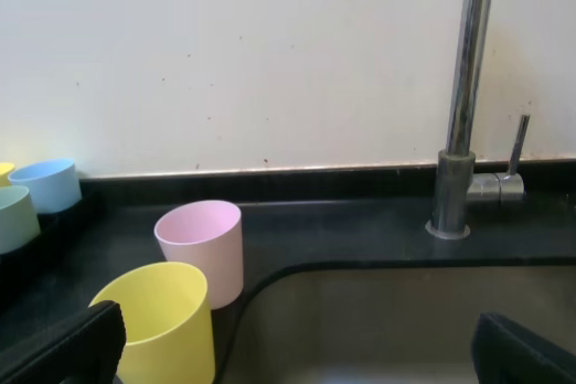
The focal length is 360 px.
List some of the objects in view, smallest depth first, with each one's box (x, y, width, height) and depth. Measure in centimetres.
1. pink cup: [154, 201, 90, 108]; 34.3 cm
2. metal faucet: [426, 0, 104, 239]; 36.3 cm
3. light blue cup: [9, 159, 73, 55]; 44.4 cm

